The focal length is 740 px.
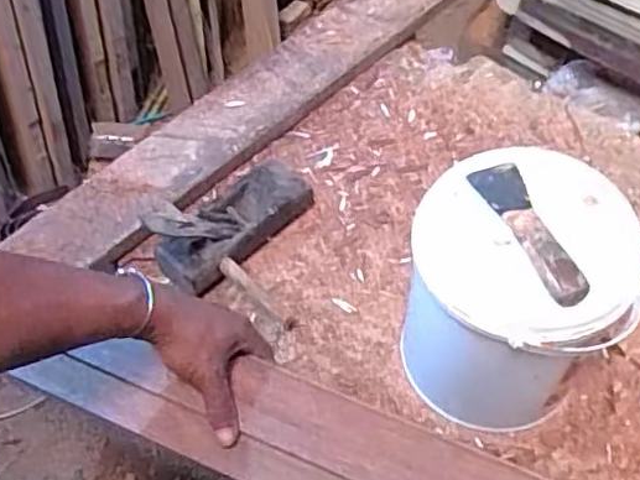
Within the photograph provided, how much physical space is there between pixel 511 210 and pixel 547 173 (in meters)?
0.06

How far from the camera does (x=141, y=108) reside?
6.800ft

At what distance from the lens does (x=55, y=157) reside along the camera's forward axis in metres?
1.76

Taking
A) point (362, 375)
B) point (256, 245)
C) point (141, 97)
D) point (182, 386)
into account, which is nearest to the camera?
point (182, 386)

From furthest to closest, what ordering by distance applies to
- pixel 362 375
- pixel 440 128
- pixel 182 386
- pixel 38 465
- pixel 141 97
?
pixel 141 97
pixel 38 465
pixel 440 128
pixel 362 375
pixel 182 386

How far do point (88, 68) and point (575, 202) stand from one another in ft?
5.12

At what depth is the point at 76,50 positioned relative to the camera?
186.5 cm

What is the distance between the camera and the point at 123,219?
859 millimetres

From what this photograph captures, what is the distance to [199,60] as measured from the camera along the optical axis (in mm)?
2155

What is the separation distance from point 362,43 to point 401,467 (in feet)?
2.10

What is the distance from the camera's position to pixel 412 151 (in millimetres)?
953

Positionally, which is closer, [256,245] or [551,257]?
[551,257]

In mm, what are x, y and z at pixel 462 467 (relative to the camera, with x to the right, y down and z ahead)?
(119, 190, 619)

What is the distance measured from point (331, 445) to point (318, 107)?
1.666 ft

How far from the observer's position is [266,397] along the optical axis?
0.66 metres

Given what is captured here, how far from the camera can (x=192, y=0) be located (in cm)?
198.8

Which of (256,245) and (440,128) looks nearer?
(256,245)

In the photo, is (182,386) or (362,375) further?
(362,375)

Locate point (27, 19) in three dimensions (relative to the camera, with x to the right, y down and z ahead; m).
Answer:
(-0.619, -0.468, 1.559)

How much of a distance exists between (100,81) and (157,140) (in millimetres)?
1103

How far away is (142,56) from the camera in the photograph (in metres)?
2.05

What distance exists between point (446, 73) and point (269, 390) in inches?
22.39

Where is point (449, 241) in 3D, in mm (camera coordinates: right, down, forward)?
(105, 2, 604)
